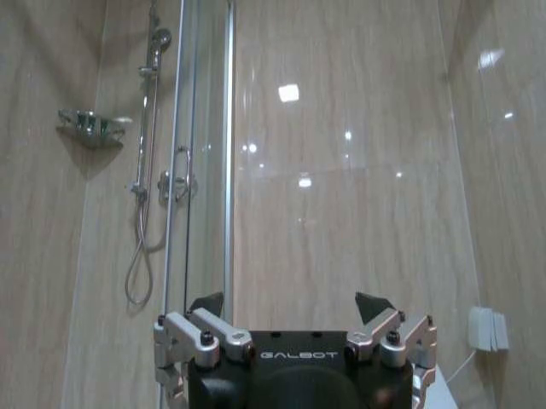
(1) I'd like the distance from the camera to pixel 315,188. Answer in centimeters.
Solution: approx. 138.6 centimeters
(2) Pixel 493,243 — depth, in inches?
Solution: approx. 41.8 inches
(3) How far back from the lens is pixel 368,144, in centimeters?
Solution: approx. 138.2 centimeters
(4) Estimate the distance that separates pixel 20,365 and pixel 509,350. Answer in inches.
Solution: approx. 78.0 inches
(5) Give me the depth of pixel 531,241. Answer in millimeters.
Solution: approx. 864 millimeters
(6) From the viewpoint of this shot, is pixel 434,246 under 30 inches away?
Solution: no
